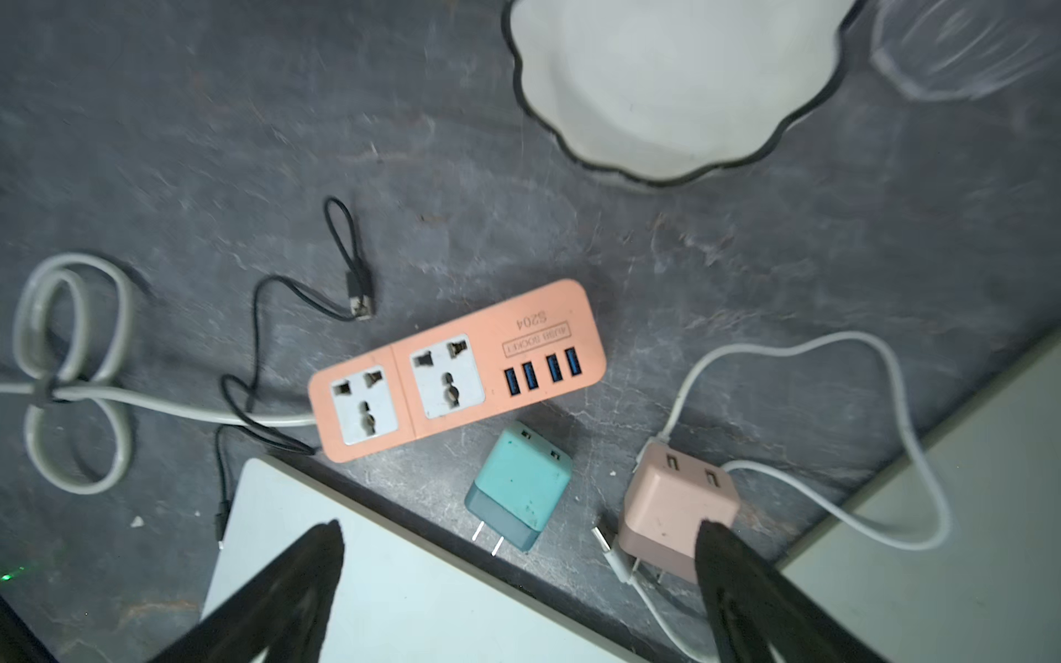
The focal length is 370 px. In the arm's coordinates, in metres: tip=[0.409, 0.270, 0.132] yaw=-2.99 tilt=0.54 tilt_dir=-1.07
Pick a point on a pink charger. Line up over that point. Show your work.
Pink charger: pixel (672, 504)
Where the gripper would land: (564, 437)
Error right in the picture ≈ 0.051 m
Error up in the picture ≈ -0.019 m
Picture right, in the arm's axes = (cos(yaw), sin(yaw)) = (cos(-2.99), sin(-2.99)) = (-0.989, -0.151)
Picture up, in the arm's axes = (-sin(yaw), cos(yaw)) = (0.151, -0.989)
Move = error right × picture right + error up × picture up = 0.051 × (-0.989, -0.151) + (-0.019) × (0.151, -0.989) = (-0.053, 0.011) m
New position = tip + move = (0.409, 0.270) + (-0.053, 0.011) = (0.356, 0.281) m
Length of the move = √((-0.053)² + 0.011²) = 0.054 m
Lined up to begin with (within 0.02 m)? 0.054 ≥ 0.02, so no
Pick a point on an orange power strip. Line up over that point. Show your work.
Orange power strip: pixel (459, 371)
Where the gripper would land: (564, 437)
Error right in the picture ≈ -0.050 m
Error up in the picture ≈ 0.036 m
Picture right, in the arm's axes = (cos(yaw), sin(yaw)) = (cos(-2.99), sin(-2.99)) = (-0.989, -0.151)
Picture up, in the arm's axes = (-sin(yaw), cos(yaw)) = (0.151, -0.989)
Move = error right × picture right + error up × picture up = -0.050 × (-0.989, -0.151) + 0.036 × (0.151, -0.989) = (0.055, -0.028) m
New position = tip + move = (0.409, 0.270) + (0.055, -0.028) = (0.464, 0.242) m
Length of the move = √(0.055² + (-0.028)²) = 0.062 m
Lined up to begin with (within 0.02 m)? 0.062 ≥ 0.02, so no
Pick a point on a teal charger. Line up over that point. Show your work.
Teal charger: pixel (520, 482)
Where the gripper would land: (564, 437)
Error right in the picture ≈ -0.020 m
Error up in the picture ≈ -0.016 m
Picture right, in the arm's axes = (cos(yaw), sin(yaw)) = (cos(-2.99), sin(-2.99)) = (-0.989, -0.151)
Picture up, in the arm's axes = (-sin(yaw), cos(yaw)) = (0.151, -0.989)
Move = error right × picture right + error up × picture up = -0.020 × (-0.989, -0.151) + (-0.016) × (0.151, -0.989) = (0.017, 0.019) m
New position = tip + move = (0.409, 0.270) + (0.017, 0.019) = (0.426, 0.289) m
Length of the move = √(0.017² + 0.019²) = 0.025 m
Lined up to begin with (within 0.02 m)? 0.025 ≥ 0.02, so no
